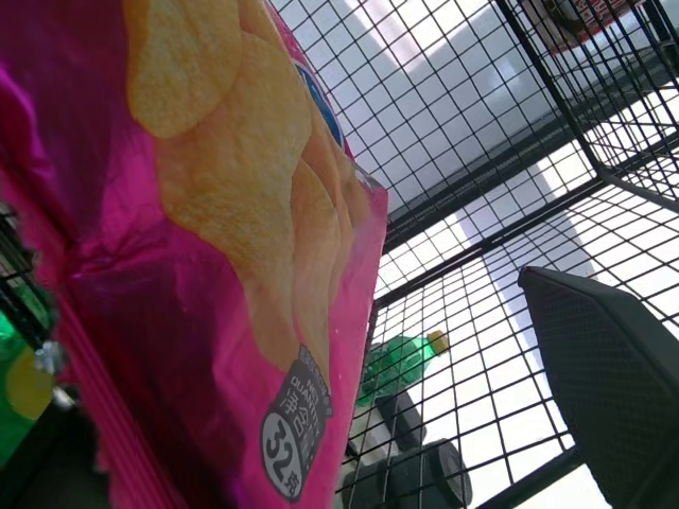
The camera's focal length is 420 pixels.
the depth at the spot at pixel [186, 223] in cm?
=> 6.7cm
What's the range from the camera to the spot at pixel [219, 179] in cm?
=> 7.4cm
Work out how far the spot at pixel [167, 83] is from the camera's viewpoint. (Unit: cm)
=> 7.3cm
Along the viewing direction, how far away is the spot at pixel [273, 461] in cm?
=> 6.8cm
